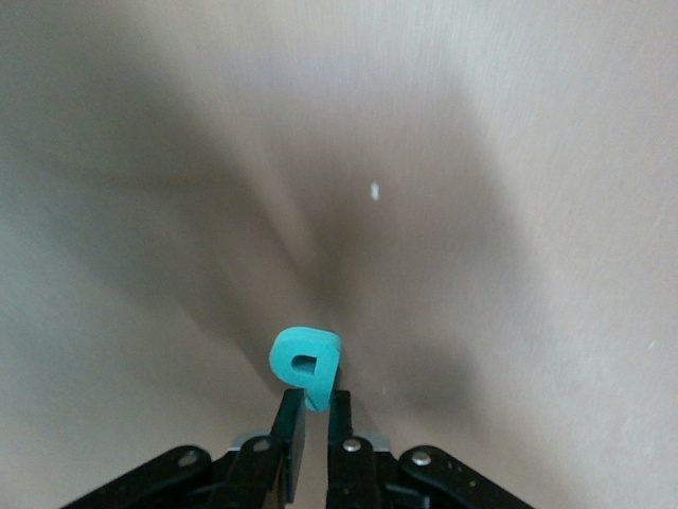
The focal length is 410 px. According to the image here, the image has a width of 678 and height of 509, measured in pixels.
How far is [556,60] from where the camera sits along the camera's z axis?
0.117 meters

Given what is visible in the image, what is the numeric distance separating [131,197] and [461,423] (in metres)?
0.153

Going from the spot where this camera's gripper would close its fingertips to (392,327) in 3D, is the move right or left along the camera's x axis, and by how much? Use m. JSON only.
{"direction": "right", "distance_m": 0.029}

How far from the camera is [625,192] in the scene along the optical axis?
128 millimetres

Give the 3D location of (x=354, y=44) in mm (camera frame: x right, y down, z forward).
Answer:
(4, -63, 120)

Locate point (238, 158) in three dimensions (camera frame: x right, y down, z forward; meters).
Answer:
(-0.034, -0.033, 0.136)

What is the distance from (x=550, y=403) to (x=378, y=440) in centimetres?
6.9

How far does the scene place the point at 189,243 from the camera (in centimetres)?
14.9

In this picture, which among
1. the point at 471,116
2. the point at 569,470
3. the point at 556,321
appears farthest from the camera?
the point at 569,470

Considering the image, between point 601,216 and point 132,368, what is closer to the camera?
point 601,216

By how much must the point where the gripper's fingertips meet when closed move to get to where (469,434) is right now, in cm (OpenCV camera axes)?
(6.3, 0.9, 0.3)

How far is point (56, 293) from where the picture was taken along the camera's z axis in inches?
6.38

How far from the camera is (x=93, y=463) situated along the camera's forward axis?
0.196 metres

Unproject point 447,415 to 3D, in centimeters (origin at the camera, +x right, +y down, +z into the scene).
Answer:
(4.2, 6.3, 16.5)

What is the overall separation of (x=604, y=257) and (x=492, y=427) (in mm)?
79

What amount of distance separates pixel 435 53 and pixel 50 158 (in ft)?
0.439

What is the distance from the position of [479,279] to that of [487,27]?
0.256ft

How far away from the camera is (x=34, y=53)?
0.130 m

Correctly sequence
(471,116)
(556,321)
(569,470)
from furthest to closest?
(569,470), (556,321), (471,116)

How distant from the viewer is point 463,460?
0.565 ft

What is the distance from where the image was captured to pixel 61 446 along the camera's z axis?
0.635 ft

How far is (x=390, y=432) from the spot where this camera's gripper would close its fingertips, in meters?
0.032

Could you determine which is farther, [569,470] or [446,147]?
[569,470]

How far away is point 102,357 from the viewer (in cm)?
17.2

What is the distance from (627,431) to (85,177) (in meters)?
0.225

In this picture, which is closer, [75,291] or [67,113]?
[67,113]

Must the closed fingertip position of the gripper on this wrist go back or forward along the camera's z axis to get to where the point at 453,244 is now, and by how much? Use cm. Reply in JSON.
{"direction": "back", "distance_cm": 2.5}
